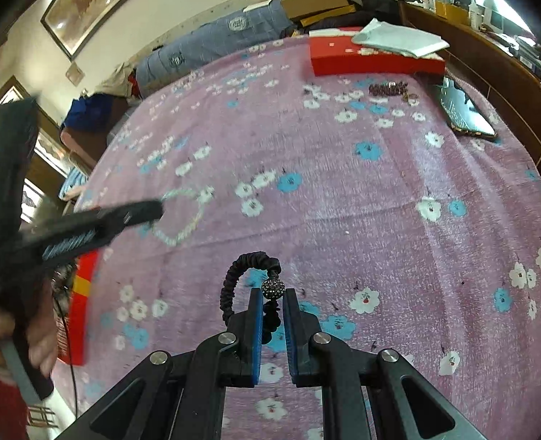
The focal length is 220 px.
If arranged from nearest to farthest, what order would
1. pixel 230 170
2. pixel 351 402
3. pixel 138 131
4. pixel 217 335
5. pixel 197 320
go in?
pixel 351 402
pixel 217 335
pixel 197 320
pixel 230 170
pixel 138 131

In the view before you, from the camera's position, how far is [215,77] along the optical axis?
45.5 centimetres

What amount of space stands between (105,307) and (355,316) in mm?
290

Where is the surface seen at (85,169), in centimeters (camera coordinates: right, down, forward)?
(-164.9, -49.8, 144.3)

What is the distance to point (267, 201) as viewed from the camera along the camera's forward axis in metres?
0.207

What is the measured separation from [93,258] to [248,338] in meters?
0.330

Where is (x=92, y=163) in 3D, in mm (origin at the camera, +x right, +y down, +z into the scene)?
(-1511, -522, 1408)

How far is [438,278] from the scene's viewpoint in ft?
0.407

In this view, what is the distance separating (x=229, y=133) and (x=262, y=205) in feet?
0.469

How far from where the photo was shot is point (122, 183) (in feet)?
1.128

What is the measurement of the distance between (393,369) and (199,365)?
65 millimetres

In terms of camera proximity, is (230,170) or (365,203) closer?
(365,203)

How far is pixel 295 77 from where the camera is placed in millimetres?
322

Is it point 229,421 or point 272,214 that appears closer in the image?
point 229,421

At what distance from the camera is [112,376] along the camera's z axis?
0.161m

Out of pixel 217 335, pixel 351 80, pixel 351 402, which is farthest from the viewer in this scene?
pixel 351 80

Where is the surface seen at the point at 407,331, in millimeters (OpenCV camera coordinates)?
(94, 74, 116)

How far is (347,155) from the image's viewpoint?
0.205 meters

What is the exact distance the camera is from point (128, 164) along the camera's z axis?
0.378m

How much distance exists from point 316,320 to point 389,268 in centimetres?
8.6

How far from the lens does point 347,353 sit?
6.5cm

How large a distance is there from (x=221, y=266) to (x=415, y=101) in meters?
0.311

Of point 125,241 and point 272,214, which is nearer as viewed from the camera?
point 272,214
